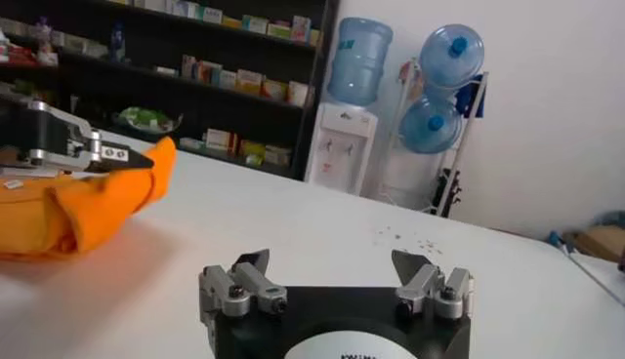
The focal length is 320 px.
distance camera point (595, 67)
1.64 m.

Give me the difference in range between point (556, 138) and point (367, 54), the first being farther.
0.26 m.

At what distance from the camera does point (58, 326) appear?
0.26 m.

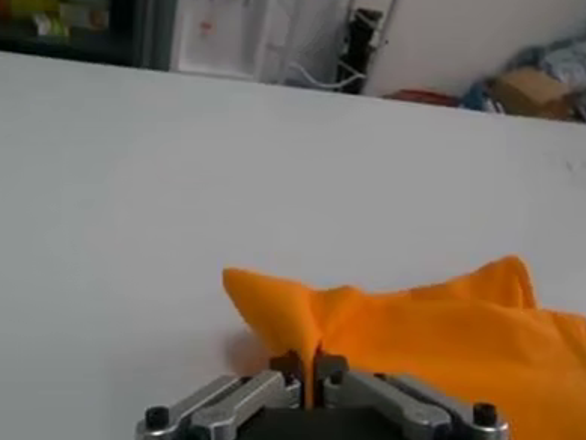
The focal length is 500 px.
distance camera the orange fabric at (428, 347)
0.29 m.

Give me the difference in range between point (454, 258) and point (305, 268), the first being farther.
0.06 m.

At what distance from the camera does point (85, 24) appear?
1.54 m.

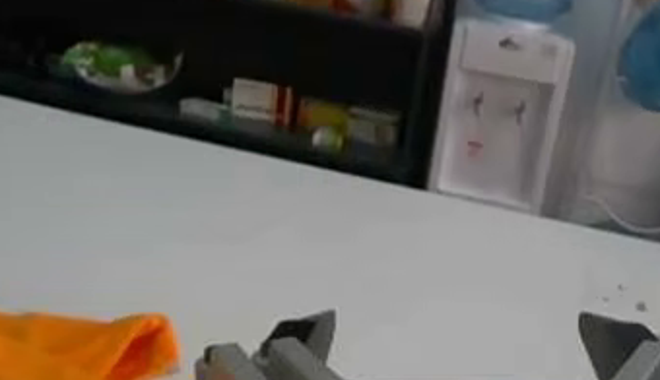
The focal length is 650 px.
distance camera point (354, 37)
1.94 m.

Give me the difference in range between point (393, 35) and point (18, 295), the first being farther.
1.44 m.

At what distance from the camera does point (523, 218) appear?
0.64 m.

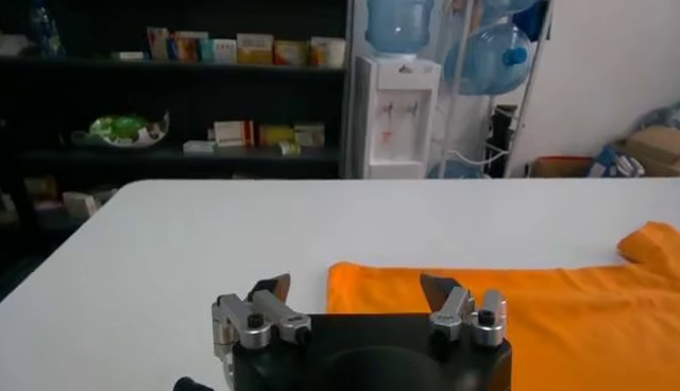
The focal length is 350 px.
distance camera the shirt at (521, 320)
0.30 m.

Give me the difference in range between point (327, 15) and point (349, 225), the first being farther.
1.13 m.

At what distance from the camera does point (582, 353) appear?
0.27 m.

